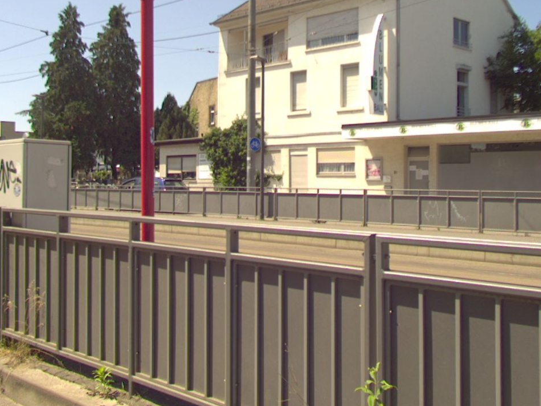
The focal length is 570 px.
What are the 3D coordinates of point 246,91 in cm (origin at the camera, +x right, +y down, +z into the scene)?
(-133, -597, 3124)

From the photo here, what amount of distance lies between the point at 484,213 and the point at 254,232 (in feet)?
16.8

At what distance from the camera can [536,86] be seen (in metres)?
31.3

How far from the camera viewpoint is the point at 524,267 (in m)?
9.82

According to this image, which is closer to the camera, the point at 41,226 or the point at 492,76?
the point at 41,226

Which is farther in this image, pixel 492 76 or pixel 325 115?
pixel 492 76

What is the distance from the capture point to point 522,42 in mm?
30977

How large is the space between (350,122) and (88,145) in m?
27.0

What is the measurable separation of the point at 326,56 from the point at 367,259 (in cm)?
1889

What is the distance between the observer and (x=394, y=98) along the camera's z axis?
26.0 m

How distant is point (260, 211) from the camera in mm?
16698

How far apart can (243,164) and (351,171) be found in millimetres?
6343

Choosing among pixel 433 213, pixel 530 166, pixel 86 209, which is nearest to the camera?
pixel 86 209

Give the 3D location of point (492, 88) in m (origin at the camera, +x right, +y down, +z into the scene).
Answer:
(12.07, -6.10, 31.54)

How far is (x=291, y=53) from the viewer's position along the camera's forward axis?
95.9 ft

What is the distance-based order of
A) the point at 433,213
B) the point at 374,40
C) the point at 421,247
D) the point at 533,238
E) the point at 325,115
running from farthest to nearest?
the point at 325,115
the point at 374,40
the point at 433,213
the point at 533,238
the point at 421,247

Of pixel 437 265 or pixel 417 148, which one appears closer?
pixel 437 265

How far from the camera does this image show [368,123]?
26.7m

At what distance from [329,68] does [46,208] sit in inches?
996

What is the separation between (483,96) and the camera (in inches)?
1206

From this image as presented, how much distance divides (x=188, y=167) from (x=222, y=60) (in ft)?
21.4

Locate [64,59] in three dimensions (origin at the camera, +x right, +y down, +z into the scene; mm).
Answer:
(-17288, -11673, 46501)

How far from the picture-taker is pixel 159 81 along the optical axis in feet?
10.6
